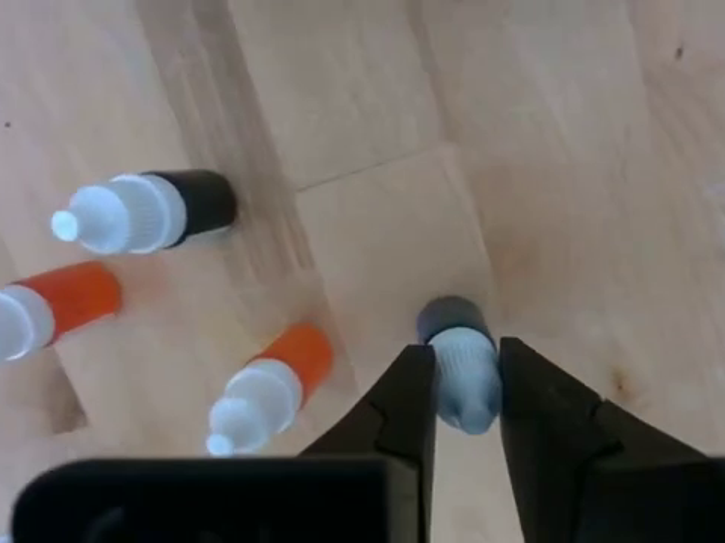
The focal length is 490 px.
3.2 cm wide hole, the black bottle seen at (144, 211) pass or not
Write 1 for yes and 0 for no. 1
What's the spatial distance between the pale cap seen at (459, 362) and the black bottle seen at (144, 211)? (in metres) Roughly 0.07 m.
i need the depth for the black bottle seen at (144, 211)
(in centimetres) Roughly 10 cm.
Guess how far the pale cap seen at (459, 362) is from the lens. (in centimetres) Roughly 10 cm.
